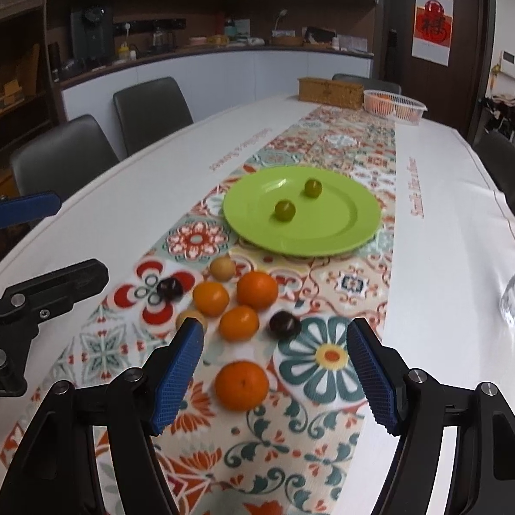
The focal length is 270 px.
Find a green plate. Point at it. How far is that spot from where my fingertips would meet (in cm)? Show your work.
Where the fingertips would meet: pixel (277, 322), depth ≈ 12.9 cm
Green plate: pixel (332, 223), depth ≈ 35.2 cm
Ahead = object depth - fingertip depth = 35.2 - 12.9 = 22.3 cm
Right of the fingertips ≈ 7.5 cm
Down from the fingertips ≈ -7.1 cm
Straight-line distance = sqrt(ahead^2 + right^2 + down^2) = sqrt(22.3^2 + 7.5^2 + (-7.1)^2) = 24.6 cm
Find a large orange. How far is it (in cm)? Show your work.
Position in the image: (238, 325)
Edge pixels: (218, 327), (259, 320)
Size in the image = sqrt((259 - 218)^2 + (327 - 320)^2) = 42 px
Real size ≈ 3.6 cm
Distance from the camera = focal length * real size / size in the image = 270 * 3.6 / 42 = 23.1 cm
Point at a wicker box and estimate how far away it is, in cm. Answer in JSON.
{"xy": [335, 93], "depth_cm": 90.1}
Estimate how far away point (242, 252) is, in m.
0.317
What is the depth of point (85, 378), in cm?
18.6
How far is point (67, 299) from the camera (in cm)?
9.0
